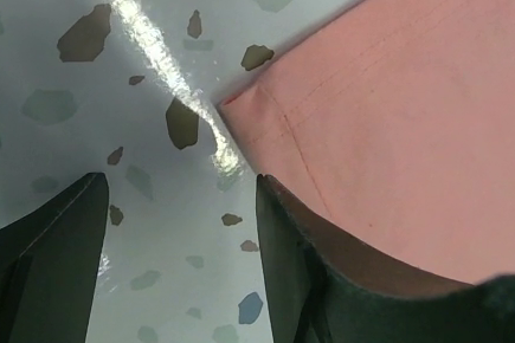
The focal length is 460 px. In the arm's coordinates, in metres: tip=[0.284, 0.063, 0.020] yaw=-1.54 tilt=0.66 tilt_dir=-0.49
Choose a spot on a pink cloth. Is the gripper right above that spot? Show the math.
Pink cloth: at (417, 121)
Going straight down, the gripper lands at: (168, 168)
Gap right in the picture ≈ 0.111 m
Gap up in the picture ≈ 0.005 m
Picture right, in the arm's axes = (cos(yaw), sin(yaw)) = (cos(-1.54), sin(-1.54)) = (0.031, -1.000)
Picture up, in the arm's axes = (-sin(yaw), cos(yaw)) = (1.000, 0.031)
Move = gap right × picture right + gap up × picture up = 0.111 × (0.031, -1.000) + 0.005 × (1.000, 0.031) = (0.008, -0.111) m
New position = tip + move = (0.284, 0.063) + (0.008, -0.111) = (0.292, -0.048) m
Distance to move = √(0.008² + (-0.111)²) = 0.111 m
Lined up (within 0.02 m)? 0.111 ≥ 0.02, so no
